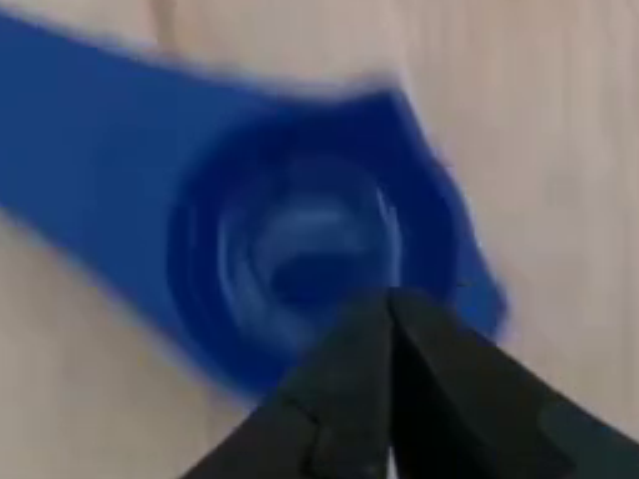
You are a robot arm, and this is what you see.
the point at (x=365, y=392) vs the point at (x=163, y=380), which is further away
The point at (x=163, y=380).

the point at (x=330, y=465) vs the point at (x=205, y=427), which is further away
The point at (x=205, y=427).

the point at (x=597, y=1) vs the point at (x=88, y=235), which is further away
The point at (x=597, y=1).

